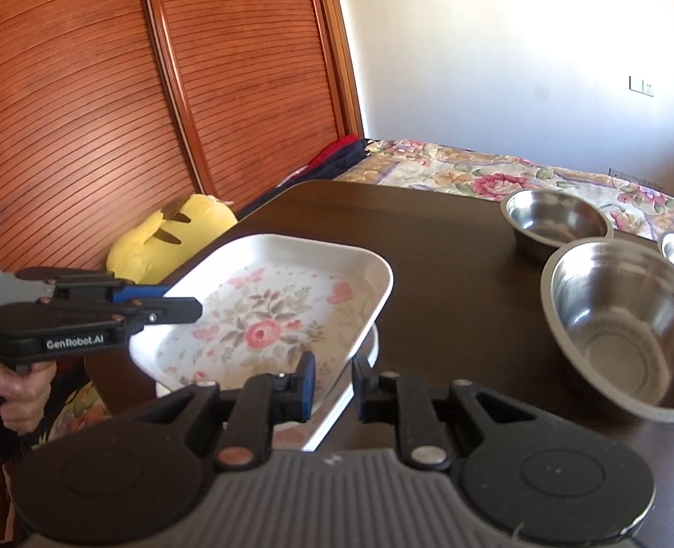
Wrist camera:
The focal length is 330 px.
- From where the camera sits, does the spot at pixel (x=319, y=162) lie nearer than the plate at (x=270, y=315)? Return JSON.
- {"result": false}
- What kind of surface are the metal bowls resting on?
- They are resting on a dark brown table.
- What's the camera's distance to the spot at pixel (x=293, y=173) in centimetres? Return JSON.
- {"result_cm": 118.9}
- Is the distance from the camera to the spot at pixel (x=192, y=303) greater than the distance to the spot at pixel (x=307, y=110)? Return JSON.
- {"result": false}
- The spot at pixel (x=452, y=134) further away than the spot at pixel (x=369, y=162)? Return JSON.
- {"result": true}
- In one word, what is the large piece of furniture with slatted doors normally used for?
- Storage
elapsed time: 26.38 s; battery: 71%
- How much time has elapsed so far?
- 26.38 s
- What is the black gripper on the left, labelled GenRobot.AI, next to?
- It is next to the white floral tray, at its left edge.
